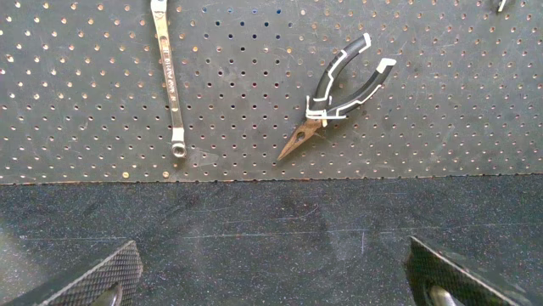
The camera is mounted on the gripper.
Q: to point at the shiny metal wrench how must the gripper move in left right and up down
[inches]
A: Adjust 4.6 inches left and 1.9 inches up.
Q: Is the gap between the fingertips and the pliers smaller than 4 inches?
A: No.
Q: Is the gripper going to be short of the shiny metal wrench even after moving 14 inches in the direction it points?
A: No.
